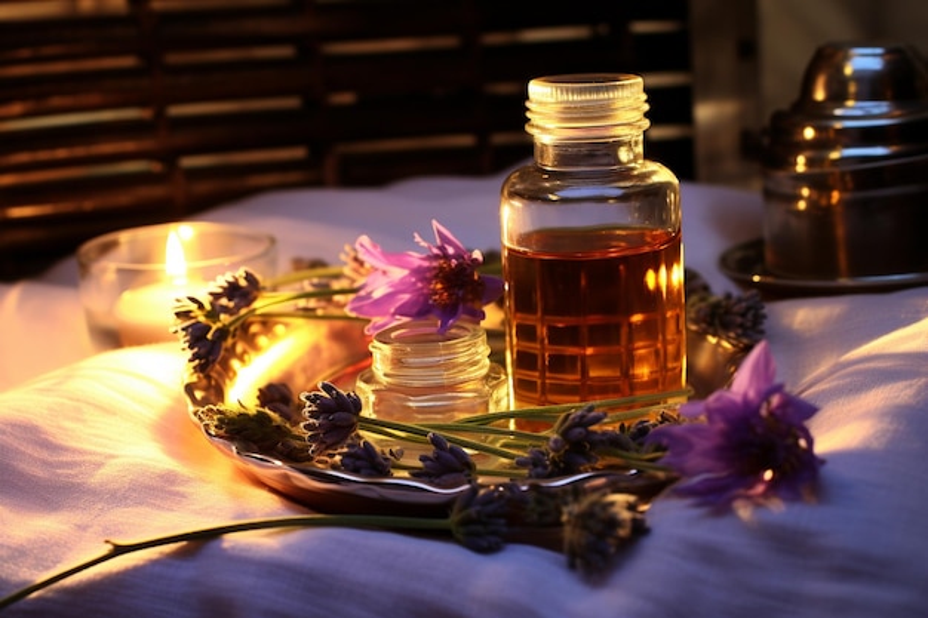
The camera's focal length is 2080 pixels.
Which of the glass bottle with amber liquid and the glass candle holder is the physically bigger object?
the glass bottle with amber liquid
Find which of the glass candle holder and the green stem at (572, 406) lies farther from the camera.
the glass candle holder
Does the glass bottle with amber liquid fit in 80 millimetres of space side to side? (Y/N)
Y
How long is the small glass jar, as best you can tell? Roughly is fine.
around 44 millimetres
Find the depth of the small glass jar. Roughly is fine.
around 626 millimetres
